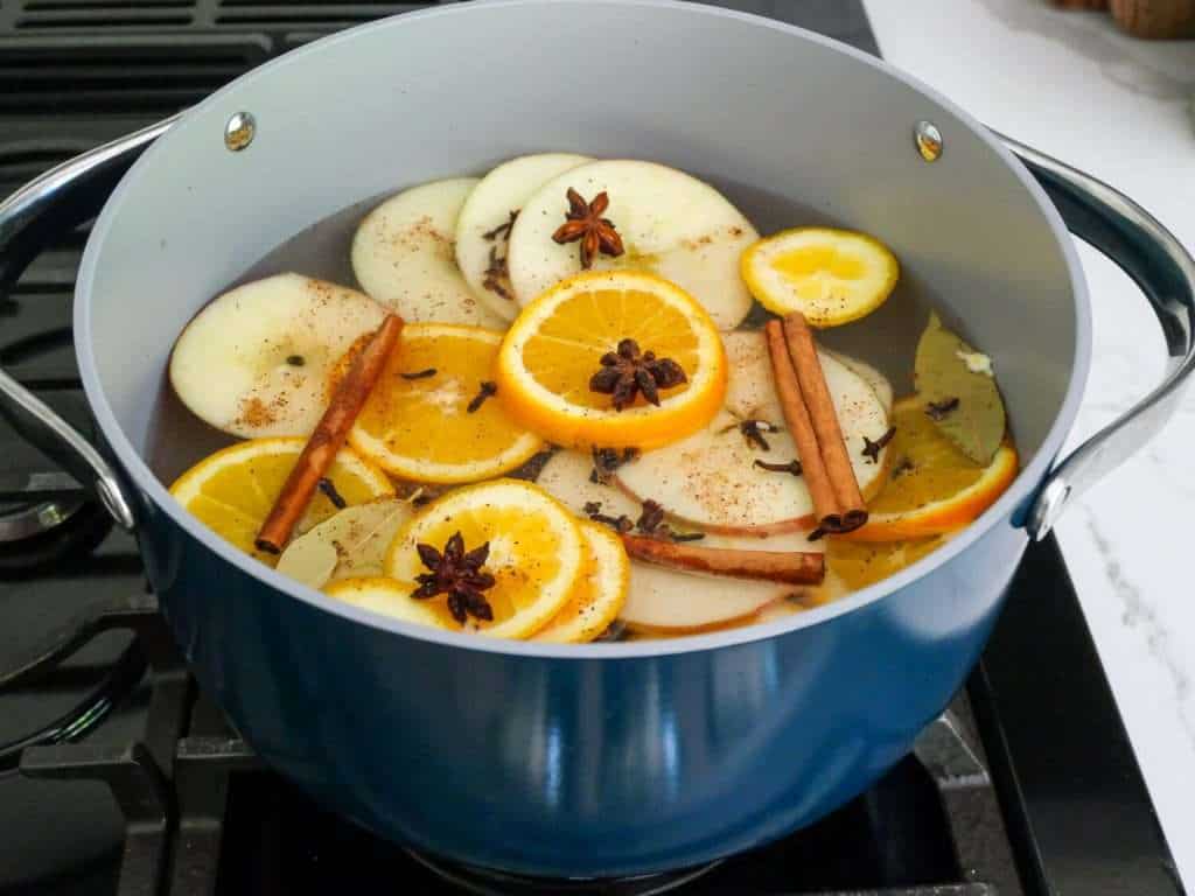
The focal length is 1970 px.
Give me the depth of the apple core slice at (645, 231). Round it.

Depth: 25 inches.

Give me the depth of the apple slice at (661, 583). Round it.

Depth: 21 inches.

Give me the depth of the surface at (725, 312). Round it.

Depth: 25 inches.

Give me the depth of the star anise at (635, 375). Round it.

Depth: 22 inches.

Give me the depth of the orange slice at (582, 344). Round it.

Depth: 23 inches.

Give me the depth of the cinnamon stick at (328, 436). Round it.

Depth: 22 inches.

